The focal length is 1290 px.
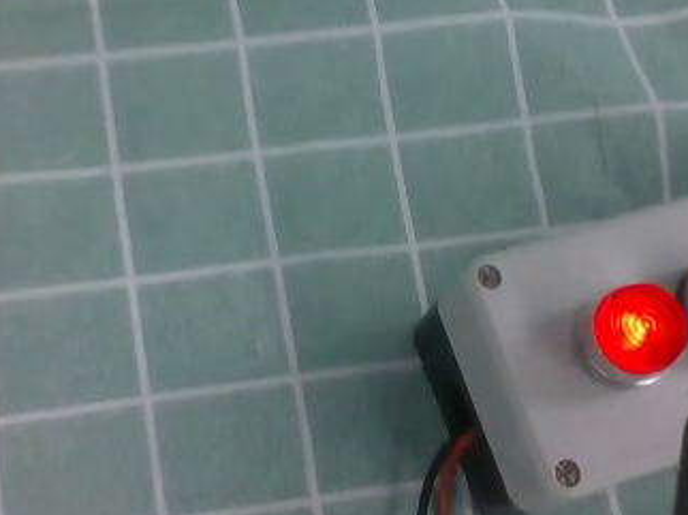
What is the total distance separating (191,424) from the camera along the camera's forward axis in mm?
403

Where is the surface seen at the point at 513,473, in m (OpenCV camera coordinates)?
(0.048, 0.061, 0.370)

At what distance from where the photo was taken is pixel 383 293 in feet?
1.407

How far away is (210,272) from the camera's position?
0.421 m

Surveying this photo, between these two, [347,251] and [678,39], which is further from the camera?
[678,39]

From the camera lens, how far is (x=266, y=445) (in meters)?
0.406

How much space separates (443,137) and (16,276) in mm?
153

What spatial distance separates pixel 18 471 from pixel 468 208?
0.172m

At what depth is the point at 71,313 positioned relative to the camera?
40.9 cm

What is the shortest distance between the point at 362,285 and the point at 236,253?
0.141 ft

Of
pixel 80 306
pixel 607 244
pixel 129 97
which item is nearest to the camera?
pixel 607 244

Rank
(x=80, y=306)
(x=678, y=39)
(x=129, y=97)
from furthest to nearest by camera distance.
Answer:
(x=678, y=39) > (x=129, y=97) > (x=80, y=306)

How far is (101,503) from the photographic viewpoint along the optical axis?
0.391 meters

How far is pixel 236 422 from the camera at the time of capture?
406mm

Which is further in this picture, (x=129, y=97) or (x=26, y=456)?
(x=129, y=97)

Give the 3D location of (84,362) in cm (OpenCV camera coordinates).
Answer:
(-8.2, 3.3, 40.4)

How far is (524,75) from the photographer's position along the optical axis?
0.463 meters

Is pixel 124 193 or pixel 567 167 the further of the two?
pixel 567 167

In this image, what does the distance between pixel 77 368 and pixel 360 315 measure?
9.3cm

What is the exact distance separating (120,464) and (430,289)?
0.382ft

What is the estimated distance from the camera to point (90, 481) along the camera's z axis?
1.287 feet

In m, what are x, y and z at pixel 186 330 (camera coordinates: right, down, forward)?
(-0.050, 0.023, 0.413)

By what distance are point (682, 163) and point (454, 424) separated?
13.1 cm
